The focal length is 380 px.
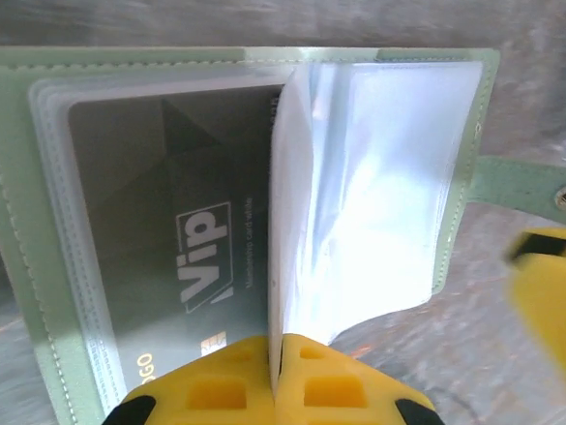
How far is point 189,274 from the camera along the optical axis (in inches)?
3.88

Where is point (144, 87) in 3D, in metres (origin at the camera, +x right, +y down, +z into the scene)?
(-0.029, -0.026, 0.079)

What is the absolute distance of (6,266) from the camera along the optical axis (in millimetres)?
80

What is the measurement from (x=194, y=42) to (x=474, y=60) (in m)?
0.11

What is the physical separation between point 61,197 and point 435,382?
0.24m

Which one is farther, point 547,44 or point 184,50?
point 547,44

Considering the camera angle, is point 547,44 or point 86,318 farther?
point 547,44

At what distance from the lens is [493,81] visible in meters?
0.15

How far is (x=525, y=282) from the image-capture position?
0.11 meters

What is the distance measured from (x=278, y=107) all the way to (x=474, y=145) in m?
0.10

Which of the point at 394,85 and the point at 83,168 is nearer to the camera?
the point at 83,168

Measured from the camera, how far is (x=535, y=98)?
17.8 cm

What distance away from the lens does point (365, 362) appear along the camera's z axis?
184mm

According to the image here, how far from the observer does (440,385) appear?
24.9 centimetres

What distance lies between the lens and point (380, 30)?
11.4 cm

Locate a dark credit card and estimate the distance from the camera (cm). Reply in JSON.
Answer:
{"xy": [182, 233], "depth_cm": 9.3}

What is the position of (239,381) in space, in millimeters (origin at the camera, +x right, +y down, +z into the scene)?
(-8, 32, 70)

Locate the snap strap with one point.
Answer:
[525, 180]

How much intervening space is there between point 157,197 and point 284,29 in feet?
0.17
